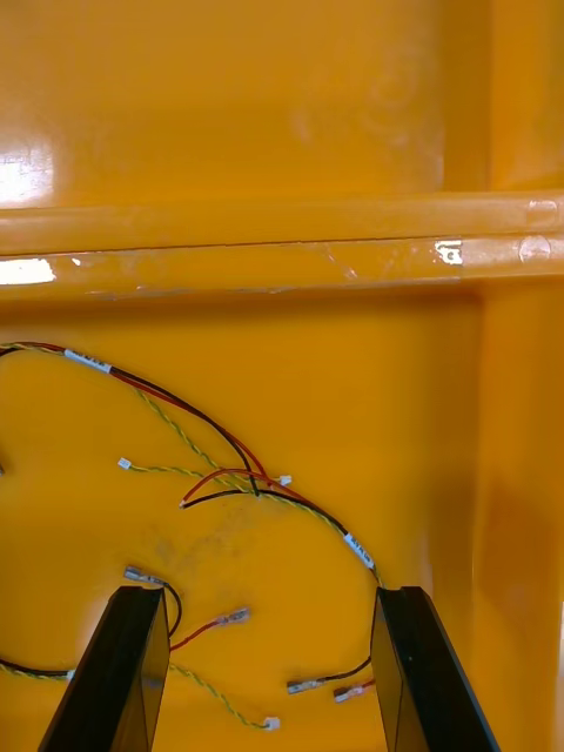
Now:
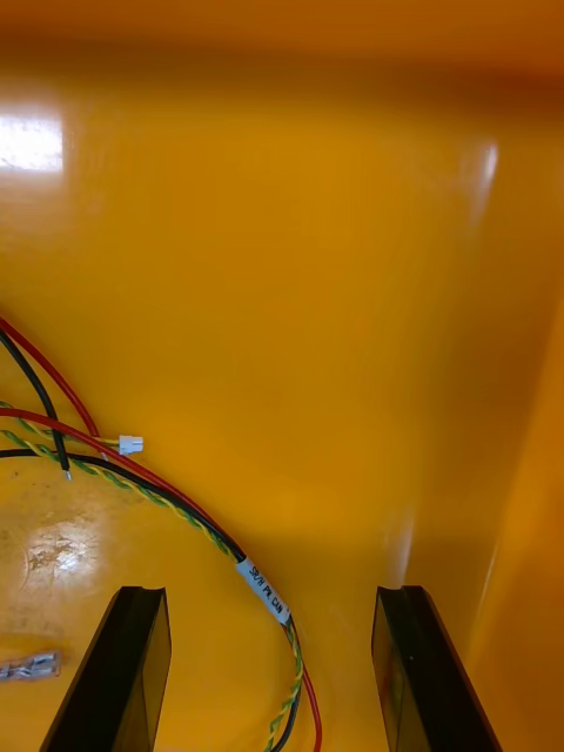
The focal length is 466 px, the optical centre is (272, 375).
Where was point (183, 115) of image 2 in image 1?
[301, 326]
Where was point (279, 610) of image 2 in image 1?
[368, 560]
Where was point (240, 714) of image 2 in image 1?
[353, 632]
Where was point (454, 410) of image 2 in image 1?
[441, 439]
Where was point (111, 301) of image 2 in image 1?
[272, 410]
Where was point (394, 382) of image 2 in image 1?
[410, 430]
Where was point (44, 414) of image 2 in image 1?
[244, 468]
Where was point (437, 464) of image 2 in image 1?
[438, 468]
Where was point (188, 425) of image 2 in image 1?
[313, 466]
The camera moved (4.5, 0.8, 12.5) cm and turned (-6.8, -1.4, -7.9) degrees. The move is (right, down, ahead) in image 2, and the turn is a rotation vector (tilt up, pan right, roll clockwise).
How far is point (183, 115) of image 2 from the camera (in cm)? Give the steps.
In image 1: (301, 326)
Lens distortion: small
Corrected for the turn = (301, 326) rotated by (6.8, 1.4, 7.9) degrees = (324, 275)
Disparity in y = 275 - 115 = 160 px
Pixels from centre = 275 - 375 = -100 px
Depth = (focal length * move down - pixels from centre * move ahead) / disparity = (466 * 0.8 - (-100) * 12.5) / 160 = (372.8 - (-1250)) / 160 = 1622.8 / 160 = 10.1 cm
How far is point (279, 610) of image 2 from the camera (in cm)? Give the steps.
In image 1: (368, 560)
Lens distortion: small
Corrected for the turn = (368, 560) rotated by (6.8, 1.4, 7.9) degrees = (354, 511)
Disparity in y = 511 - 610 = -99 px
Pixels from centre = 511 - 375 = 136 px
Depth = (focal length * move down - pixels from centre * move ahead) / disparity = (466 * 0.8 - 136 * 12.5) / (-99) = (372.8 - 1700) / (-99) = -1327.2 / (-99) = 13.4 cm
